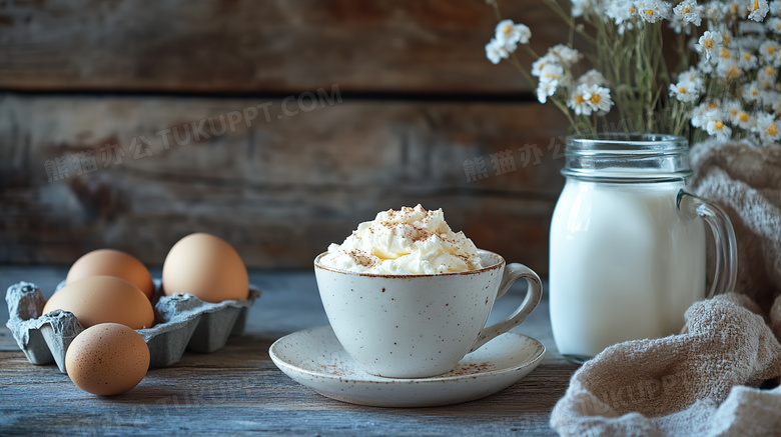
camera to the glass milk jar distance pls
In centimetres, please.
Roughly 65.8cm.
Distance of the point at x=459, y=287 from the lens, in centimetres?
Close to 60.2cm.
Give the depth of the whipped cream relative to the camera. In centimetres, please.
61.4cm from the camera.
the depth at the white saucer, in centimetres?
Its depth is about 59.0cm.
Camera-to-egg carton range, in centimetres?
Estimated at 66.5cm.
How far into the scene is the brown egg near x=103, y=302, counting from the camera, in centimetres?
I'd estimate 65.5cm.
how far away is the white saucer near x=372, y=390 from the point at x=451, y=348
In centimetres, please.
approx 5.3cm
